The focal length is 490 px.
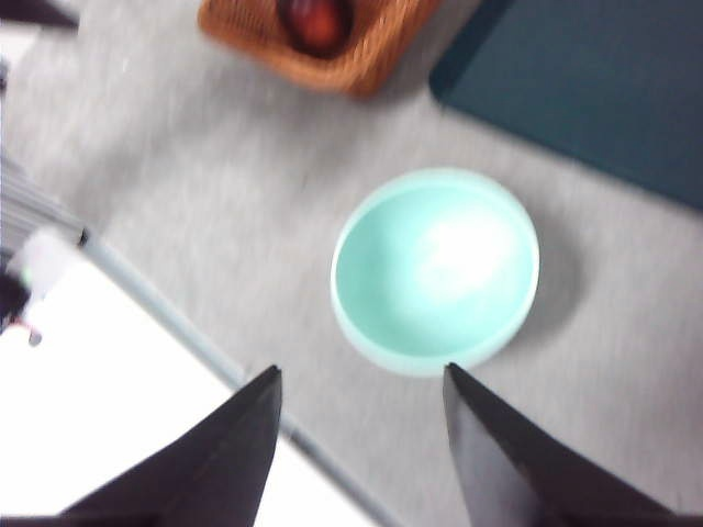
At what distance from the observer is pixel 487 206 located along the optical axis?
29.1cm

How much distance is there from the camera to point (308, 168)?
40.7cm

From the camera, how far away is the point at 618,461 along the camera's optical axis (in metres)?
0.265

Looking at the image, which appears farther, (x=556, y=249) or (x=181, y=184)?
(x=181, y=184)

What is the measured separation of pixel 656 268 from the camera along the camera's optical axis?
28.9 centimetres

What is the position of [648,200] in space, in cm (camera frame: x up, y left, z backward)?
(3.8, -17.5, -30.3)

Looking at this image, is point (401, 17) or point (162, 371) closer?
point (401, 17)

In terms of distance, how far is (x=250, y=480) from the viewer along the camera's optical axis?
99 millimetres

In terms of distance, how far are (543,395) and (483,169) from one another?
0.157 m

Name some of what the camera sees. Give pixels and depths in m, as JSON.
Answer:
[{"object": "dark red fruit", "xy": [316, 20], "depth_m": 0.391}, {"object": "teal bowl", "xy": [436, 269], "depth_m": 0.339}]

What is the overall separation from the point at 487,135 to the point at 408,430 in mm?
212

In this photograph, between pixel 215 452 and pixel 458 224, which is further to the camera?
pixel 458 224

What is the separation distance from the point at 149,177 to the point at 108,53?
20.2cm

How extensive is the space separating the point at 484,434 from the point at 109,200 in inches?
18.93

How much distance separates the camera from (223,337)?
1.252 feet

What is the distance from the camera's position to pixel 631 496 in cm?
6.9

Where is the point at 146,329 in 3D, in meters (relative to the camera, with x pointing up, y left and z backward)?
(-0.056, 0.177, -0.413)

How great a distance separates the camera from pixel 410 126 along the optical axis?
384mm
